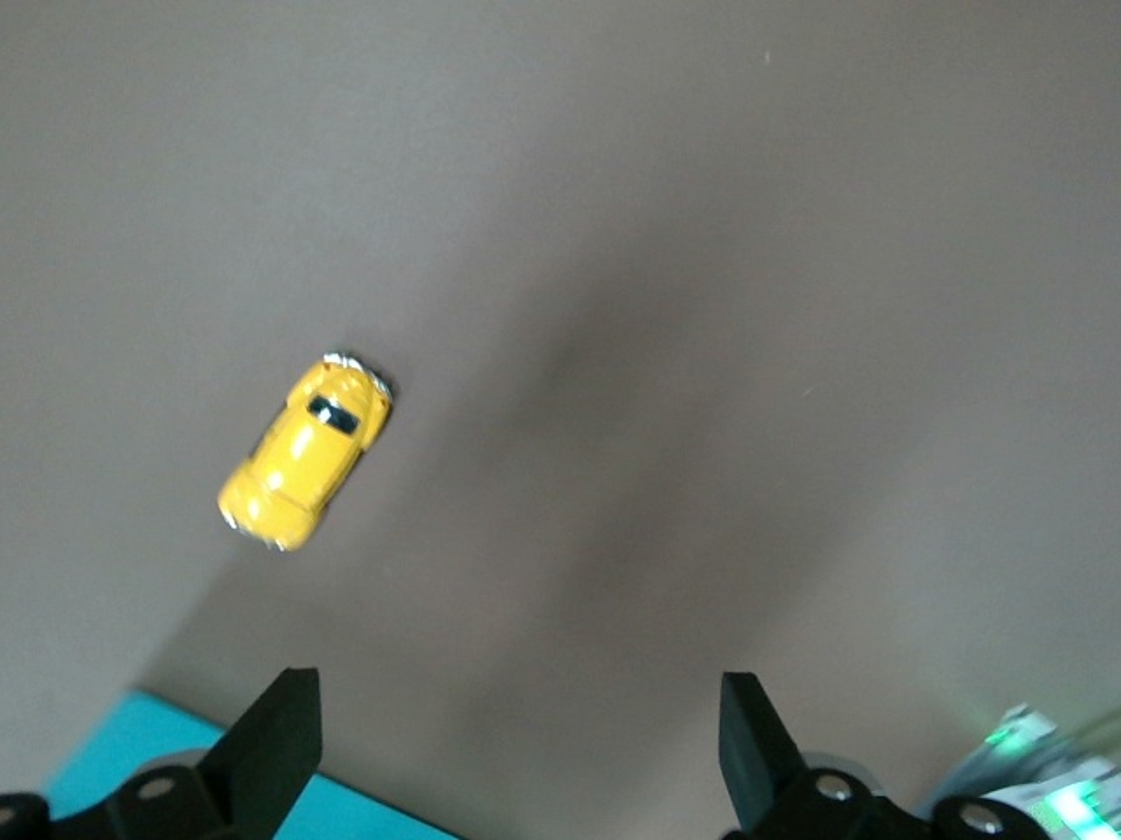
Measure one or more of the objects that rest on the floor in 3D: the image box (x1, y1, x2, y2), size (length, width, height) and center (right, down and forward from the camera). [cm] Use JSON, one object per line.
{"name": "yellow toy car", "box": [217, 352, 394, 551], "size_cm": [10.4, 4.7, 2.8], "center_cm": [-12.9, 1.5, 35.1]}

